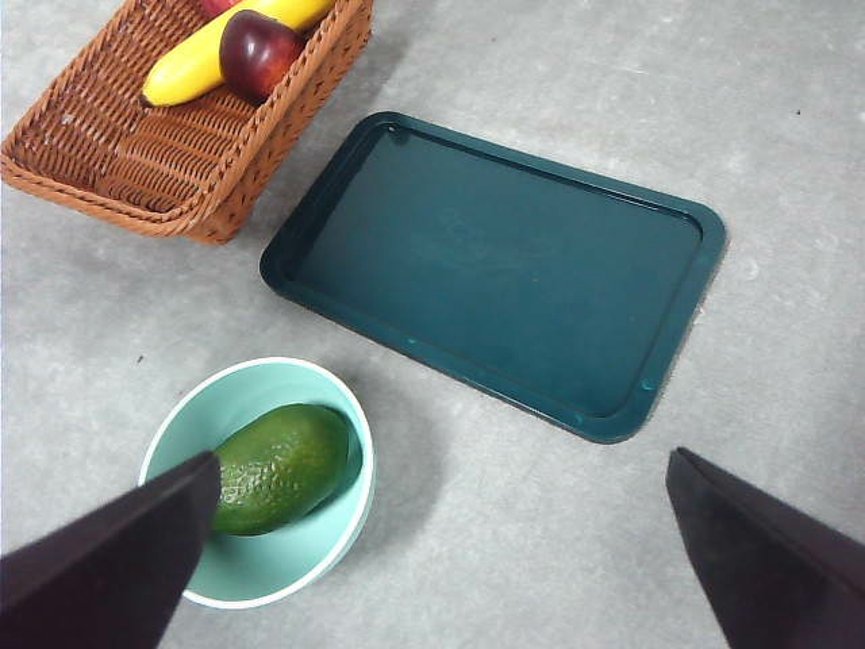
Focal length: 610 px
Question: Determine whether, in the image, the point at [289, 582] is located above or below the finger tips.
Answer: The point at [289, 582] appears below the finger tips in the image.

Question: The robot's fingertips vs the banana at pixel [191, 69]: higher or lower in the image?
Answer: In the image, the robot's fingertips appear lower than the banana at pixel [191, 69].

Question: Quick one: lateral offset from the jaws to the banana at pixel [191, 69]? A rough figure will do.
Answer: The lateral offset of the banana at pixel [191, 69] from the gripper fingertips is 19 centimeters to the left.

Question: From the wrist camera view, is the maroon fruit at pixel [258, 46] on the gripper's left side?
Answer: Yes

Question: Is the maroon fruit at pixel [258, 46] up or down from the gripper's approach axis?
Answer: To aim directly at the maroon fruit at pixel [258, 46], the end effector must shift, in its own frame, up.

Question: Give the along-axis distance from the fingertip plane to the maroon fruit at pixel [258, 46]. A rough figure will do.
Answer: Measured along the approach axis, the fingertips are short of the maroon fruit at pixel [258, 46] by 36 centimeters.

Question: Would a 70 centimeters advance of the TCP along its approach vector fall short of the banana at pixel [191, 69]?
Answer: No

